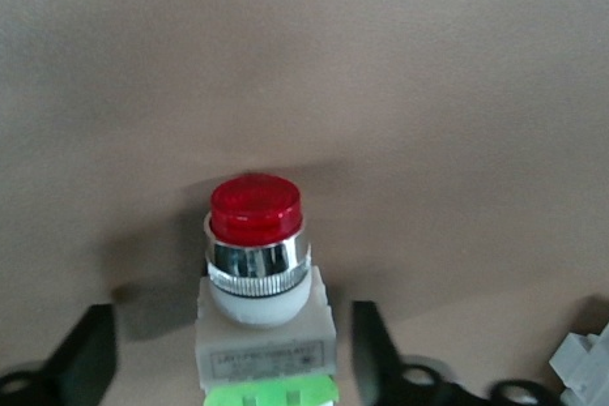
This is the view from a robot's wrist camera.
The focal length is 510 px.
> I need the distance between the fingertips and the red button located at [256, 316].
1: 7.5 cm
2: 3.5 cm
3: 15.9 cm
2
